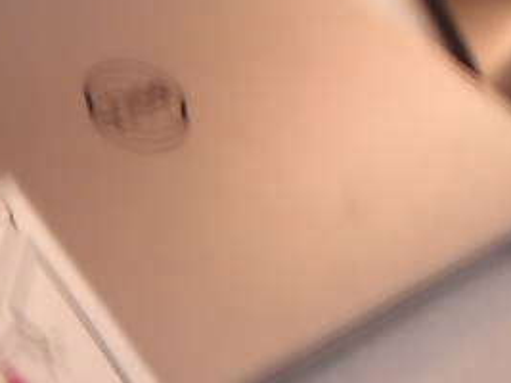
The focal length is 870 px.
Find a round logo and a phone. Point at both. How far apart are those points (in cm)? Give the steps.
Round logo: pixel (138, 106), depth ~ 33.2 cm
Phone: pixel (500, 22), depth ~ 47.9 cm
Gap in the image plane ~ 19.9 cm
Depth gap = 47.9 - 33.2 = 14.7 cm
Distance = sqrt(gap in the image plane**2 + depth gap**2) = sqrt(19.9**2 + 14.7**2) = 24.7 cm
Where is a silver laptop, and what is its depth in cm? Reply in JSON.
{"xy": [257, 163], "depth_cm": 32.1}
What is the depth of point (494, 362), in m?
0.300
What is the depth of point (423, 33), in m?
0.471
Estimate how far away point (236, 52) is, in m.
0.376
